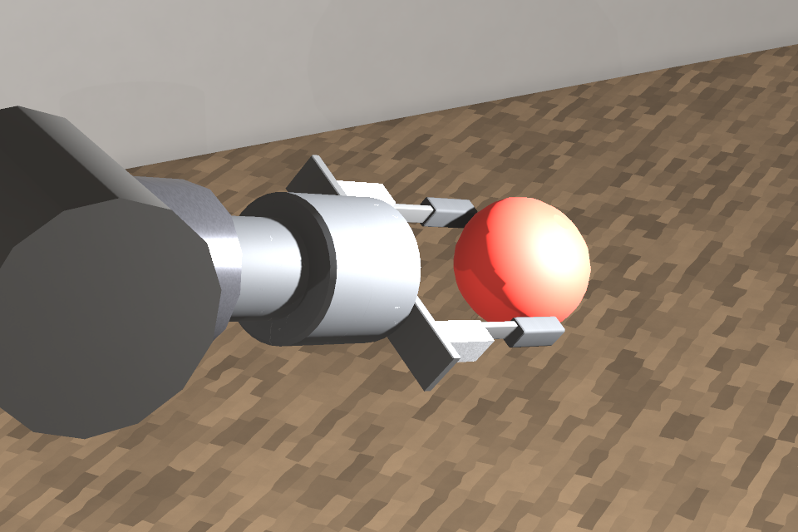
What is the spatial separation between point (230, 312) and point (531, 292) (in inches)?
8.92

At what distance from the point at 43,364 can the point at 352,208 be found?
0.202m

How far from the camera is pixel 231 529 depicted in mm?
2344

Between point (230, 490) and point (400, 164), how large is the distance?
3.801 ft

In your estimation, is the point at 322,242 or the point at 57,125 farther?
the point at 322,242

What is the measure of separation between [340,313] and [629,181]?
103.61 inches

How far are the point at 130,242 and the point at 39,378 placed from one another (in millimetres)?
61

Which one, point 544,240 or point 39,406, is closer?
point 39,406

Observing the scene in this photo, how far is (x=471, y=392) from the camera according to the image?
266.6 cm

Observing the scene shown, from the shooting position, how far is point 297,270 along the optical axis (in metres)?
0.779

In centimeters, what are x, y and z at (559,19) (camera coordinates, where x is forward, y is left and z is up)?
(374.9, -33.7, 51.9)

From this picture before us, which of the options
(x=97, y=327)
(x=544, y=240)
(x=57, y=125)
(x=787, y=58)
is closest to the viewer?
(x=97, y=327)

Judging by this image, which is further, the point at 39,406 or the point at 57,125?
the point at 57,125

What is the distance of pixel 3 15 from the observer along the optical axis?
317.4cm

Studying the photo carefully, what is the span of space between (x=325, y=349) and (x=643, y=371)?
0.494 metres

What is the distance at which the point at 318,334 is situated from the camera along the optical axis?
31.37 inches

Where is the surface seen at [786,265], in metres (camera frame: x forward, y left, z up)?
(3.061, -0.667, 0.001)

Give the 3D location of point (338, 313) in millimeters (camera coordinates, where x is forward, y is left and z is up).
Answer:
(793, 27, -21)

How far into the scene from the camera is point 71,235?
639 mm

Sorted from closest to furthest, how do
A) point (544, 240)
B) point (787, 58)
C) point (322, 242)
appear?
point (322, 242) < point (544, 240) < point (787, 58)

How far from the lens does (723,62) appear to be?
156.53 inches

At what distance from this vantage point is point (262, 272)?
76.2cm

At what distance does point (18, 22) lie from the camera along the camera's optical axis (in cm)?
319.3
